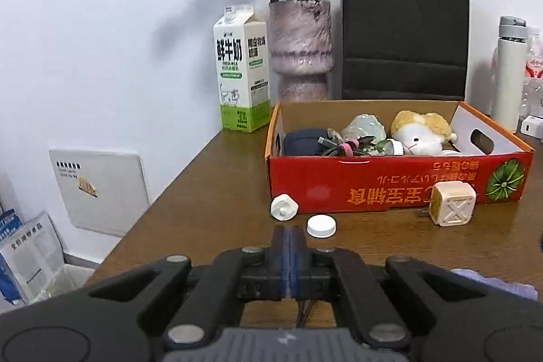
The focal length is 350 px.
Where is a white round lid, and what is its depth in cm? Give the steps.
Position in the image: (321, 226)
Endpoints: (307, 226), (335, 226)
Size in the image = 335 - 307 = 28 px
Real size: about 2.9 cm
Distance from the camera = focal length * real size / size in the image = 350 * 2.9 / 28 = 36.2 cm
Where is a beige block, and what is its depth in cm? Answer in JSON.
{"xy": [452, 198], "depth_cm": 32.9}
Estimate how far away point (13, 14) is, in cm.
84.1
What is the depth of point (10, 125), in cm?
102.4
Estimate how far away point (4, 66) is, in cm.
92.8
